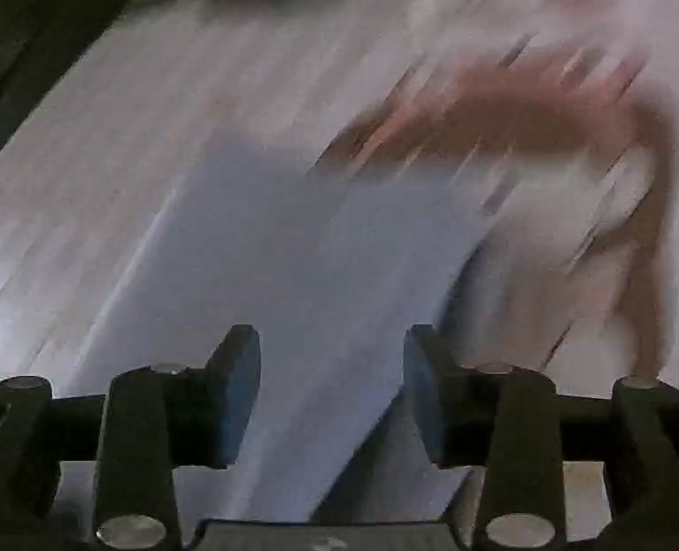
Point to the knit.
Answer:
(294, 285)

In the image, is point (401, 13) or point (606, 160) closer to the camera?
point (606, 160)

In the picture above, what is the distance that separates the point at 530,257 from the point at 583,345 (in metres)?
0.048

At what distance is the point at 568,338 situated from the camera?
0.228 metres

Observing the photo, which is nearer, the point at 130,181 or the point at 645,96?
the point at 645,96

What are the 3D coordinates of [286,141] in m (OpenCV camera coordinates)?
(-0.031, -0.079, 0.384)

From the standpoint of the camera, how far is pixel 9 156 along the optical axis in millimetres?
610

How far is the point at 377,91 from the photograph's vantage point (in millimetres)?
372

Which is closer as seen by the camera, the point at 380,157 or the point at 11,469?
the point at 11,469

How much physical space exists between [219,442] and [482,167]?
232 millimetres

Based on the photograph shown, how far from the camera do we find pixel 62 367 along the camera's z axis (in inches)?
14.01

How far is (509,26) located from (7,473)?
1.168 ft

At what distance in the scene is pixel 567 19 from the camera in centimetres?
33.0

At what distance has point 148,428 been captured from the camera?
0.260 feet

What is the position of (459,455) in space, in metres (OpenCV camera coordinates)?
(0.018, 0.027, 0.095)

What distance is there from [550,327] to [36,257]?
0.369 metres

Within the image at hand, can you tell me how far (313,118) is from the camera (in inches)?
15.19

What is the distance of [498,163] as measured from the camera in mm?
295
